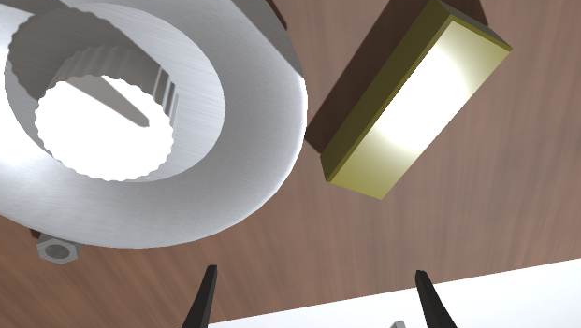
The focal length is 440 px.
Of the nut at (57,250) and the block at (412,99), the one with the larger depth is the nut.
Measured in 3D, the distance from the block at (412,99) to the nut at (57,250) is 0.204 meters.
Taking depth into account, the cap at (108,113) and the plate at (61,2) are 0.043 meters apart.
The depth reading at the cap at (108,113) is 0.162 meters.
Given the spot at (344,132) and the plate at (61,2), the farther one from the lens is the spot at (344,132).
